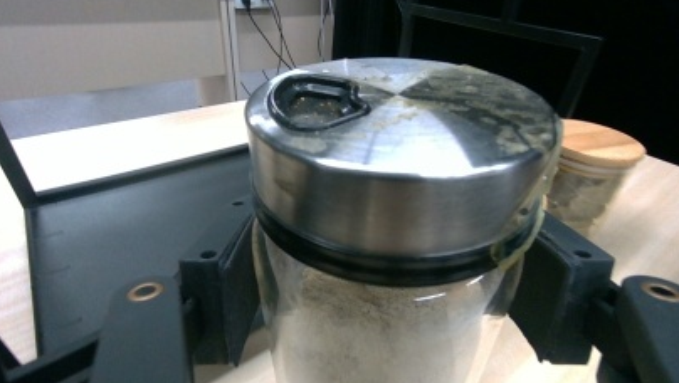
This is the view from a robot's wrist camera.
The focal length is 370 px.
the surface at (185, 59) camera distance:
62.9 inches
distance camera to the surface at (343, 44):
59.8 inches
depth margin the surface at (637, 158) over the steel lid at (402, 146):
7.6 inches
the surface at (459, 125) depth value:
2.4 inches
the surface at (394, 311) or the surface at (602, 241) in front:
the surface at (394, 311)
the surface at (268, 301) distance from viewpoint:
3.1 inches
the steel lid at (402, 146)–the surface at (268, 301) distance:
1.8 inches
